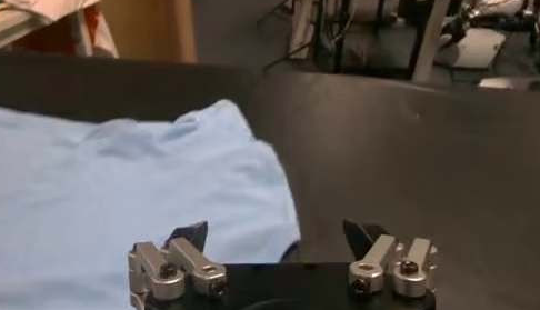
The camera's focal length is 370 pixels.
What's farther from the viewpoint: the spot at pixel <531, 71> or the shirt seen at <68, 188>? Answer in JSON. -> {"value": "spot at pixel <531, 71>"}
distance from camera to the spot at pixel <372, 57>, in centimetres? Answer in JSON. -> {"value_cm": 276.1}
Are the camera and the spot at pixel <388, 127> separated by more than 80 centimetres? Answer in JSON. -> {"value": false}
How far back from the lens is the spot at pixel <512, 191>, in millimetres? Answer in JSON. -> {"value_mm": 426}
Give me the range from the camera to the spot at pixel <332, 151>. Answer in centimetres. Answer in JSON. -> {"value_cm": 47.5}
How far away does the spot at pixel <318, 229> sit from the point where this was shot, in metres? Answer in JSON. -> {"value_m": 0.373}
